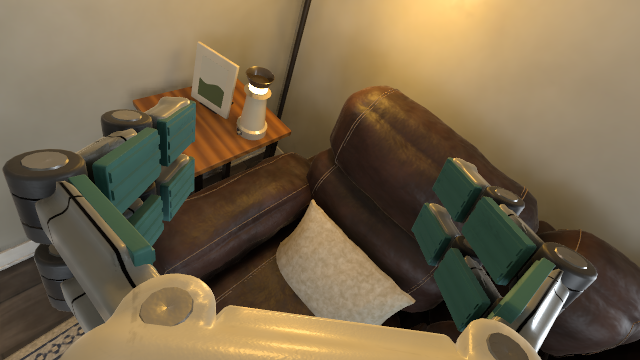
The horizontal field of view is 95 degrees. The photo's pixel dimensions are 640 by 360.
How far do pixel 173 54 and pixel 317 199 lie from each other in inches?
28.54

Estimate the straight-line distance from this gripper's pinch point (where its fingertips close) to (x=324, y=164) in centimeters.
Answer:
88.2

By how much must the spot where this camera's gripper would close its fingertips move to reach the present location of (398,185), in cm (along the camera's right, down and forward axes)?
(21.6, 1.9, 65.5)

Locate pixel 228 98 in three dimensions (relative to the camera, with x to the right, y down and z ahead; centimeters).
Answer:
(-32.2, -28.7, 103.5)

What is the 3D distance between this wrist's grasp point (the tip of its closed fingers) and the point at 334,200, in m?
0.85

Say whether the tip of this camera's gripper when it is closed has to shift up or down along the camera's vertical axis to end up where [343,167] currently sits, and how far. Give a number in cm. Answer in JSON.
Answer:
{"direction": "up", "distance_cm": 3.7}

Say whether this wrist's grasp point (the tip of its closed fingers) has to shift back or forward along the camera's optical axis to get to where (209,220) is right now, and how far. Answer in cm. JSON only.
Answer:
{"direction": "forward", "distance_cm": 70.5}

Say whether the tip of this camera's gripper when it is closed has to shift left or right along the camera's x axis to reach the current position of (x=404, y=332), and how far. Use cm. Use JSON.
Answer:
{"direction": "right", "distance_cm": 1.8}

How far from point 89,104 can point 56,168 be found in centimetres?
115.2

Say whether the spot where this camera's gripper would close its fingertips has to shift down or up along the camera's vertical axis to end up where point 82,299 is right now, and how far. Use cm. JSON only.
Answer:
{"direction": "down", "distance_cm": 3.5}

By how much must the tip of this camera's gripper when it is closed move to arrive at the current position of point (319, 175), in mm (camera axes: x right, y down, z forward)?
(0, -12, 876)

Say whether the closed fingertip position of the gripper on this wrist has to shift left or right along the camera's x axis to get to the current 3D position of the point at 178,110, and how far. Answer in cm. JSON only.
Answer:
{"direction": "left", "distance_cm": 5.5}

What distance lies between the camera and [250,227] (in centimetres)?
92.6

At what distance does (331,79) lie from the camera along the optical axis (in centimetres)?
135.6

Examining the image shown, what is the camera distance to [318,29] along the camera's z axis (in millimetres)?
1288

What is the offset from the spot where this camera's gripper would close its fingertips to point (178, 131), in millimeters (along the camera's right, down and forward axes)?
(-55, -16, -31)

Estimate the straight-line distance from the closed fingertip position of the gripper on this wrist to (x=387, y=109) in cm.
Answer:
73.9

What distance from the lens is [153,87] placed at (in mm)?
1077

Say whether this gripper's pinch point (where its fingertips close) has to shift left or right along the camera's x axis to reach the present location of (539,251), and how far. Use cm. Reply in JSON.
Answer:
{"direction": "right", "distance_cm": 7.1}

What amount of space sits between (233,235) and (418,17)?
36.81 inches
